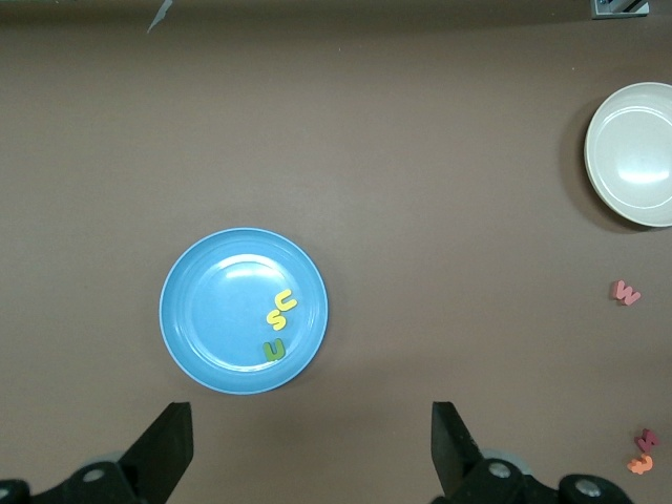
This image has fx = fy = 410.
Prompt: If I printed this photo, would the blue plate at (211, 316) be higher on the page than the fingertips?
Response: yes

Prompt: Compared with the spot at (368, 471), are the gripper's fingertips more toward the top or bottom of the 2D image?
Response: top

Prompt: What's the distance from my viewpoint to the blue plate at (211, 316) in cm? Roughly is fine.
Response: 50 cm

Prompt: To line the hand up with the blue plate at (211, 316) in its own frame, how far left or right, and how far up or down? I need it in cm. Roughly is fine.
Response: left by 15 cm and down by 4 cm

